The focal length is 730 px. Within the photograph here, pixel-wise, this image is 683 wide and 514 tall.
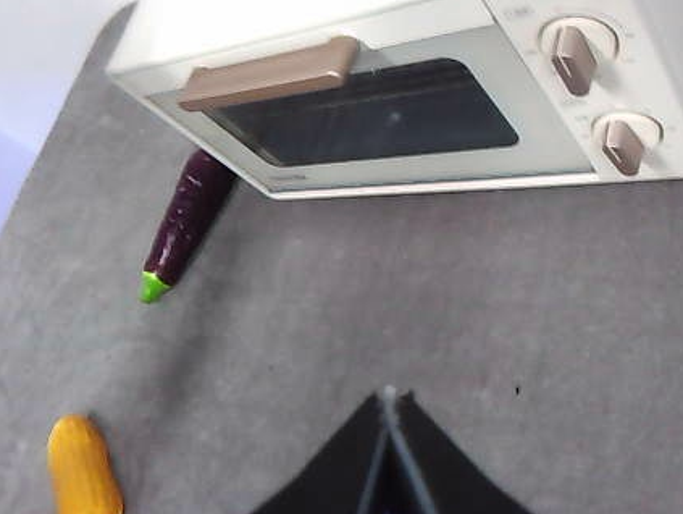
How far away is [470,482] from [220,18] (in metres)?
0.41

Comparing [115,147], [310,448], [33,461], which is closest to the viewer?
[310,448]

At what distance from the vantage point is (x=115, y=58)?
20.79 inches

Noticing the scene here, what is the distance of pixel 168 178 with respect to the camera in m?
0.82

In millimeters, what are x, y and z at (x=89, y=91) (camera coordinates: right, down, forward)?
(-350, -231, 1054)

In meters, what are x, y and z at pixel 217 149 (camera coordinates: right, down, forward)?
(-0.100, -0.087, 0.602)

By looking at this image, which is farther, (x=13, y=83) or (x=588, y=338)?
(x=13, y=83)

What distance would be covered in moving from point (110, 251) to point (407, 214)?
1.286 ft

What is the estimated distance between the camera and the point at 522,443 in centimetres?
43.4

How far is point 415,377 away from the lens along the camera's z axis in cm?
50.3

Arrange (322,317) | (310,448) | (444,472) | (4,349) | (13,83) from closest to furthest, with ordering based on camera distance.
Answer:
(444,472), (310,448), (322,317), (4,349), (13,83)

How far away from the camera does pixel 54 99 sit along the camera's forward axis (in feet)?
4.32

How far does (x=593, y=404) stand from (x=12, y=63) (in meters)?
1.14

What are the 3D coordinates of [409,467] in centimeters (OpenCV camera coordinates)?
(0.9, 2.9, 9.9)

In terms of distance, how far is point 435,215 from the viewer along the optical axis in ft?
1.84

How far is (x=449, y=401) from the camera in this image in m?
0.48

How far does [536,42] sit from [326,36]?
0.375 ft

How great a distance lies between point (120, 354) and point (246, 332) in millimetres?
163

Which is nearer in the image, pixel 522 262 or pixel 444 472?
pixel 444 472

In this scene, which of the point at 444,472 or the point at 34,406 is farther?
the point at 34,406

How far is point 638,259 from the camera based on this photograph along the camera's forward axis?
44.1 centimetres

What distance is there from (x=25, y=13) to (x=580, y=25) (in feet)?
3.39

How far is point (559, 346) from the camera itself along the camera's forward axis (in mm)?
447
